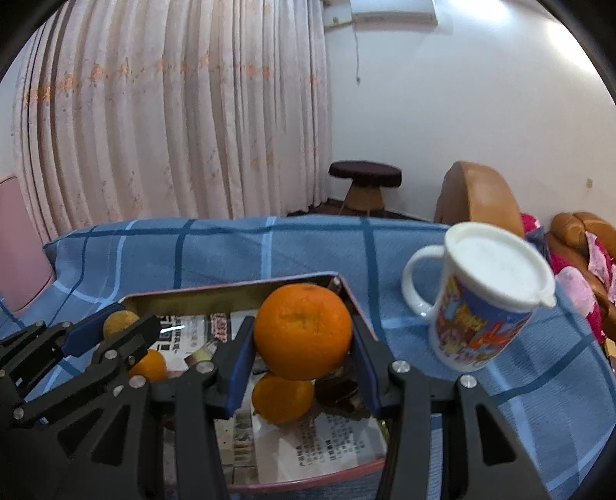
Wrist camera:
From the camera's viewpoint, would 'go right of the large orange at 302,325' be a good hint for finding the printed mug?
Yes
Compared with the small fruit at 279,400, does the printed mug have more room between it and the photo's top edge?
No
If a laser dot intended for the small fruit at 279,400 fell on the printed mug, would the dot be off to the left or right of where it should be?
Right
